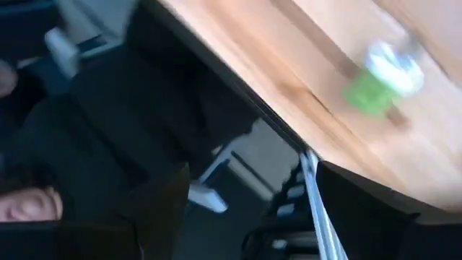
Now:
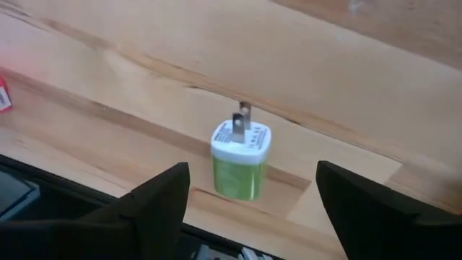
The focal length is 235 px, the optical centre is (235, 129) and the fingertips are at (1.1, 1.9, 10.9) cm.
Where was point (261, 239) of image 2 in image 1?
[331, 151]
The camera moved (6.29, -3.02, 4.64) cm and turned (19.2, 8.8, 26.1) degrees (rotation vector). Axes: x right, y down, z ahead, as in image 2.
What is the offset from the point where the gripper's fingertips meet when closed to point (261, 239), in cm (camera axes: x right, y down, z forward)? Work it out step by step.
In image 1: (331, 151)
Lens distortion: small
Corrected for the turn = (331, 151) rotated by (-19.2, -8.8, -26.1) degrees = (314, 191)
Disparity in x = 314 - 261 = 53 px
Pixels from centre = 314 - 235 = 79 px
Depth = (focal length × move right - pixels from centre × move ahead) / disparity = (235 × 6.29 - 79 × 4.64) / 53 = (1478.15 - 366.56) / 53 = 1111.59 / 53 = 21.0 cm
Right of the camera = (x - centre x) × depth / focal length = (261 - 235) × 21.0 / 235 = 2.3 cm
Down from the camera = (y - centre y) × depth / focal length = (239 - 129) × 21.0 / 235 = 9.8 cm
Offset = (right, down, depth) - fingertips = (2.3, 9.8, 21.0) - (1.1, 1.9, 10.9) = (1.2, 7.9, 10.1) cm
Between the fingers? no
